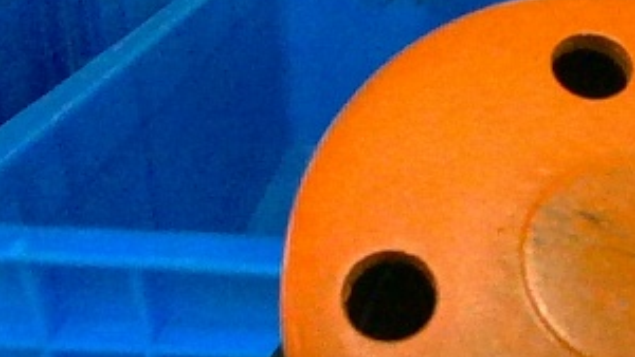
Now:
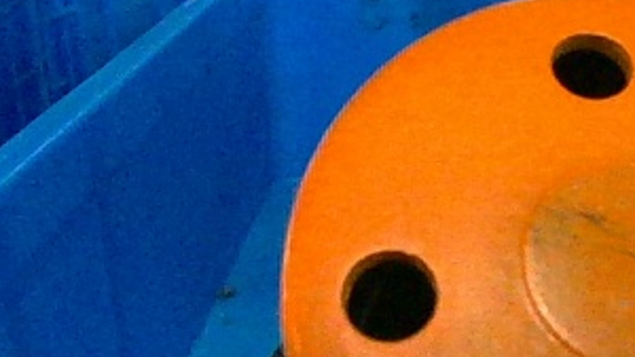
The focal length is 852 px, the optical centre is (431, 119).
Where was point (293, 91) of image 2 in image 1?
[305, 64]
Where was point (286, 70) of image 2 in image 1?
[299, 44]
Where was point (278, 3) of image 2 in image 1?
out of view
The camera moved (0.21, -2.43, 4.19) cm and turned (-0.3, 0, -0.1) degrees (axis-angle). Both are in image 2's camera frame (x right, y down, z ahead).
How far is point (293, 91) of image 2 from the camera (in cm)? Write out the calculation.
Same point in image 1: (305, 64)
Lens distortion: small
Without the rotation = (305, 64) rotated by (0.3, 0, 0.1) degrees = (305, 59)
Parallax in y = 59 - 91 = -32 px
Pixels from centre = 59 - 119 = -60 px
Depth = (focal length · move down - pixels from centre · move ahead) / parallax = (852 · (-2.43) - (-60) · 4.19) / (-32) = (-2070.36 - (-251.4)) / (-32) = -1818.96 / (-32) = 56.8 cm
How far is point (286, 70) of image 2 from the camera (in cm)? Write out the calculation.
Same point in image 1: (299, 44)
Lens distortion: small
Without the rotation = (299, 44) rotated by (0.3, 0, 0.1) degrees = (299, 39)
Parallax in y = 39 - 70 = -31 px
Pixels from centre = 39 - 119 = -80 px
Depth = (focal length · move down - pixels from centre · move ahead) / parallax = (852 · (-2.43) - (-80) · 4.19) / (-31) = (-2070.36 - (-335.2)) / (-31) = -1735.16 / (-31) = 56.0 cm
